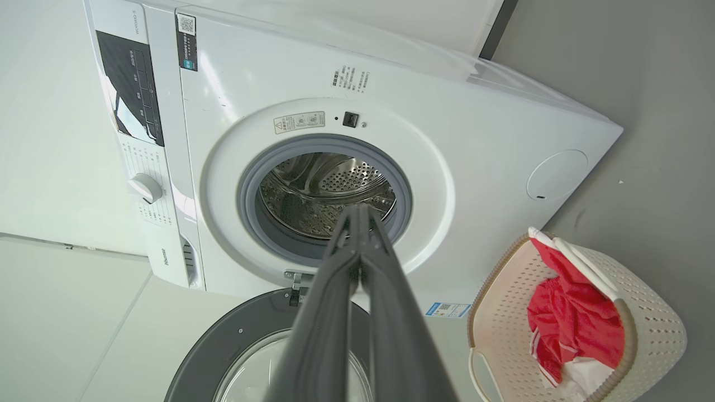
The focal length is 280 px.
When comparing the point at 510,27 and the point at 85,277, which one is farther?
the point at 85,277

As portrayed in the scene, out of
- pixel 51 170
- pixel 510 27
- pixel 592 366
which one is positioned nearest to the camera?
pixel 592 366

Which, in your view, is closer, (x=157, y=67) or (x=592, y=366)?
(x=157, y=67)

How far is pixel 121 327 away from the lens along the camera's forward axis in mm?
1130

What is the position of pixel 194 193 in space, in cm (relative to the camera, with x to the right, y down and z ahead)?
(-29.2, -0.9, 50.7)

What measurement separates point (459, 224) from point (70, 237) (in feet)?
5.958

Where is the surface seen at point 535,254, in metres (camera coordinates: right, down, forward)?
(0.332, 0.103, 0.503)

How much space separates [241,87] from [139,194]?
0.295 m

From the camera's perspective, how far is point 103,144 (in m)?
1.044

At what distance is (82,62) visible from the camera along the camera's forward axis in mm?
866

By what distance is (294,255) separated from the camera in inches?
25.17

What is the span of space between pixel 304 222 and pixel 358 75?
58.4 centimetres

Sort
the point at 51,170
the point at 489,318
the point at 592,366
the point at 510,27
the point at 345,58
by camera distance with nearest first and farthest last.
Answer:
the point at 345,58
the point at 592,366
the point at 489,318
the point at 510,27
the point at 51,170

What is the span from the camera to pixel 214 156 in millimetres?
469

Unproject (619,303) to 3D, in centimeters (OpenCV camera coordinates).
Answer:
(31.2, 12.4, 31.2)

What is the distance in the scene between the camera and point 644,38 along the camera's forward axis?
464 millimetres

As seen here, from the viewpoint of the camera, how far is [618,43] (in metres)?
0.510

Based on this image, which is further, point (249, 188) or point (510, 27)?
point (510, 27)

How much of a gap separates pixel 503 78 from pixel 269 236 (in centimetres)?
57.9

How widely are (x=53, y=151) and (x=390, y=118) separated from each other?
1.390m

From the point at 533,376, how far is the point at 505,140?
17.97 inches

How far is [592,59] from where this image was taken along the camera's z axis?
563 millimetres

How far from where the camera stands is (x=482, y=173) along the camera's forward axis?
1.608ft
